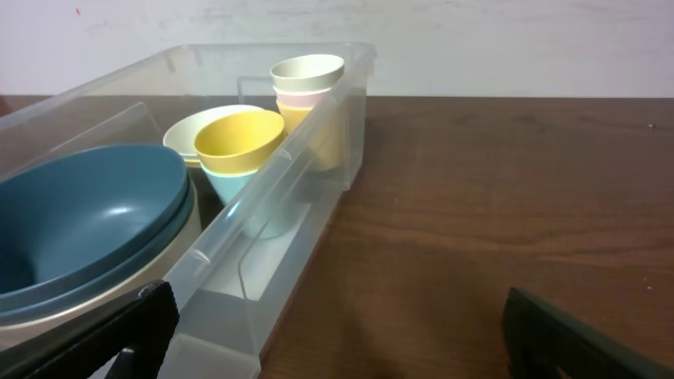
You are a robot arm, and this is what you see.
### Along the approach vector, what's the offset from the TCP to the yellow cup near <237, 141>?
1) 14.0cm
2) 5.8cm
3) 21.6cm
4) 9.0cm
3

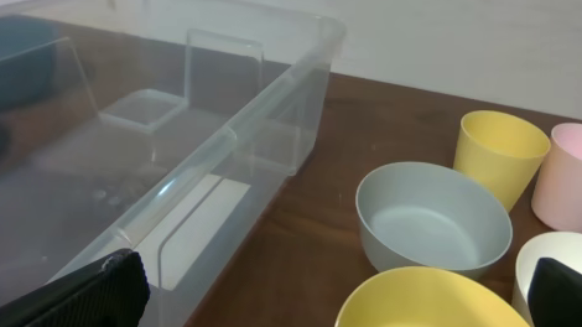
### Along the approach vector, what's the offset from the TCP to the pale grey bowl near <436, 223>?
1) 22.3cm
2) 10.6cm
1

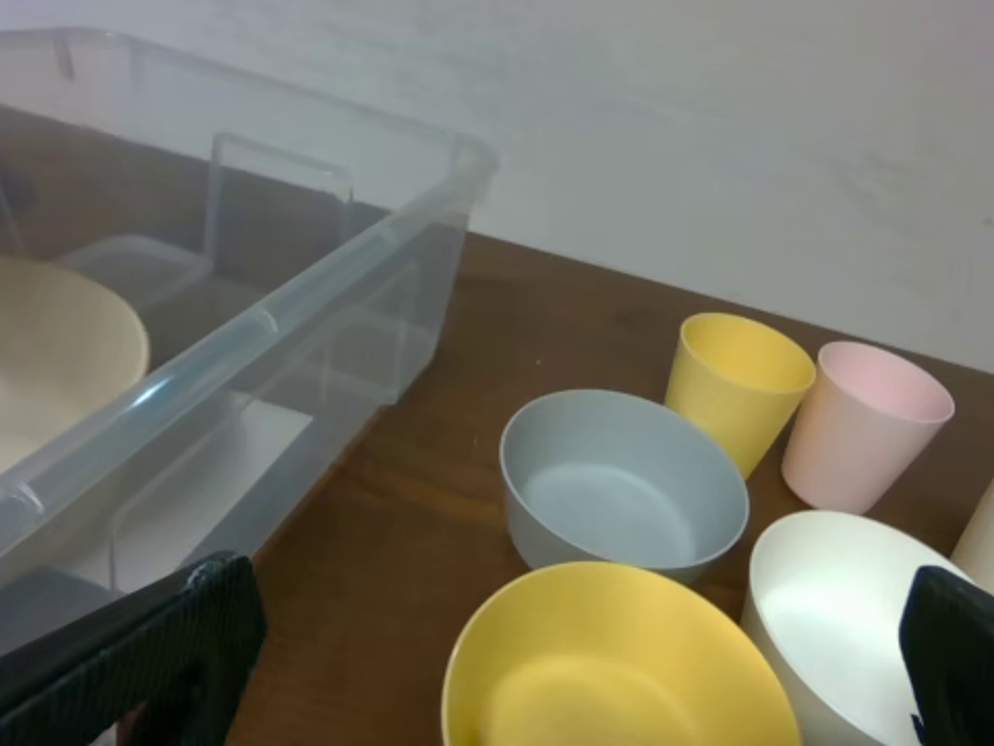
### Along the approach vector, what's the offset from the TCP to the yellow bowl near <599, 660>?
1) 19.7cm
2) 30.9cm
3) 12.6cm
3

